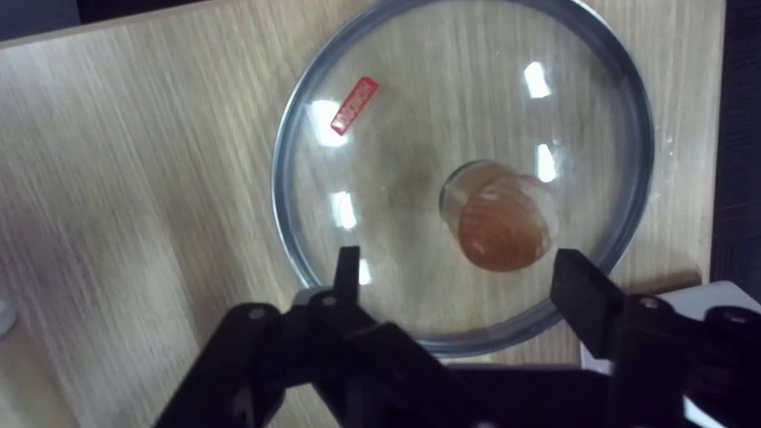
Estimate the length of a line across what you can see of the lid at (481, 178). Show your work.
Actual size ≈ 18.3 cm
Opposite edges: (273, 178), (649, 178)
Size in pixels = 649 - 273 = 376 px
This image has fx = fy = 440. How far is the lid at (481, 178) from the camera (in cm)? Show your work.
Depth = focal length × actual size / size in pixels = 440 × 18.3 / 376 = 21.4 cm
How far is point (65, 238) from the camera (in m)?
0.198
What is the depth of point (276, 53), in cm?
18.4
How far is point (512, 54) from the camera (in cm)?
19.5
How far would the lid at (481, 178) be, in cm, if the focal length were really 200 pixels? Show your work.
Depth = focal length × actual size / size in pixels = 200 × 18.3 / 376 = 9.7 cm
